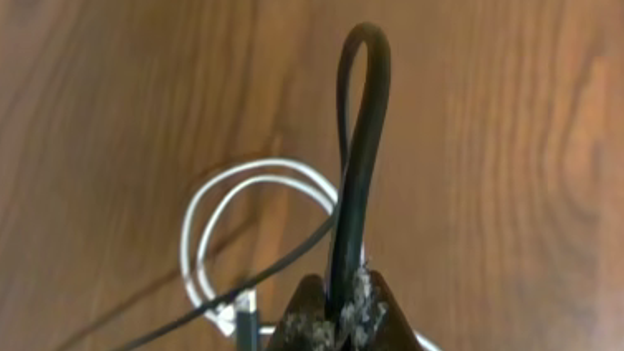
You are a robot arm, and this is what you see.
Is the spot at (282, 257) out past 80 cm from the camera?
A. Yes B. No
B
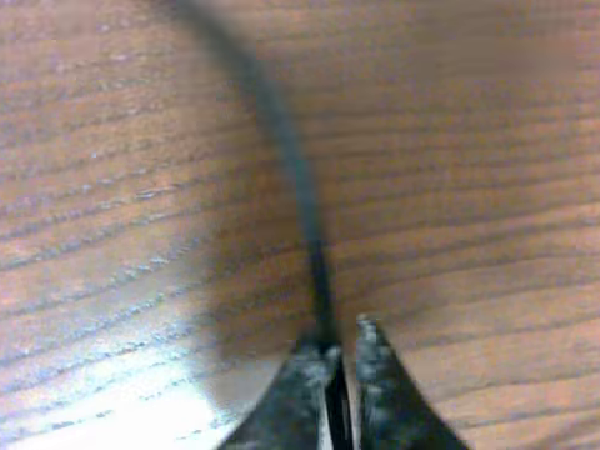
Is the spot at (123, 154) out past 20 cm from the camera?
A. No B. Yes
A
